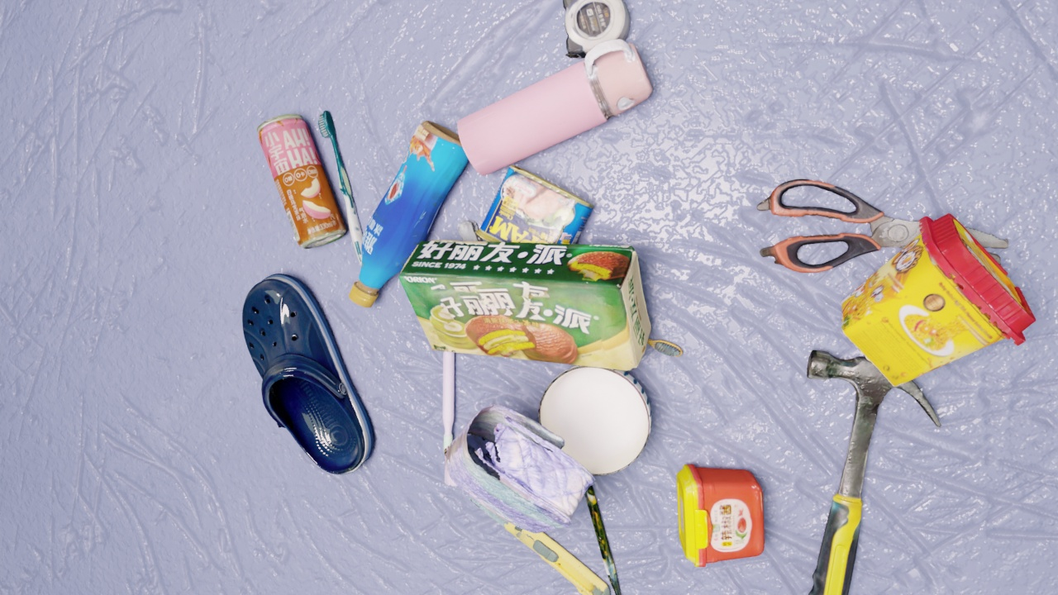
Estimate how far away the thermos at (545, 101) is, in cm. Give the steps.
Opposite edges: (465, 154), (642, 60)
Physical span across the line of sight: about 20.3 cm
Span in pixels = sqrt((642 - 465)^2 + (154 - 60)^2) = 200 px
Focal length: about 760 px
Distance from the camera = focal length * physical span / span in pixels = 760 * 20.3 / 200 = 77.1 cm
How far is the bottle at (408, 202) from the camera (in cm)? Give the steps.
Opposite edges: (450, 130), (359, 305)
Physical span across the line of sight: about 22.0 cm
Span in pixels = sqrt((450 - 359)^2 + (305 - 130)^2) = 197 px
Distance from the camera = focal length * physical span / span in pixels = 760 * 22.0 / 197 = 84.9 cm
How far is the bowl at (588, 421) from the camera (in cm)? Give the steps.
Opposite edges: (539, 419), (651, 419)
Physical span across the line of sight: about 11.8 cm
Span in pixels = 651 - 539 = 112 px
Distance from the camera = focal length * physical span / span in pixels = 760 * 11.8 / 112 = 80.1 cm
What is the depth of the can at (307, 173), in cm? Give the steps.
Opposite edges: (277, 117), (325, 244)
Physical span across the line of sight: about 15.7 cm
Span in pixels = sqrt((325 - 277)^2 + (244 - 117)^2) = 136 px
Distance from the camera = focal length * physical span / span in pixels = 760 * 15.7 / 136 = 87.7 cm
